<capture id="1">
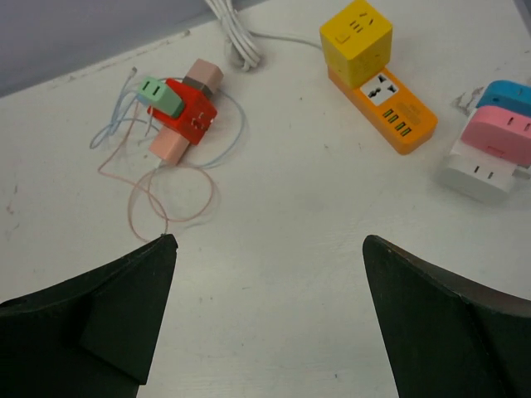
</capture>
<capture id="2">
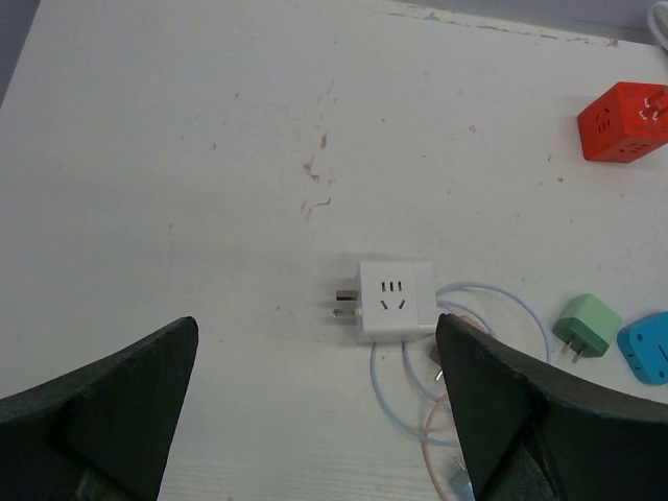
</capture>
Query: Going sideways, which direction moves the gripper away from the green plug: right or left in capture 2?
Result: left
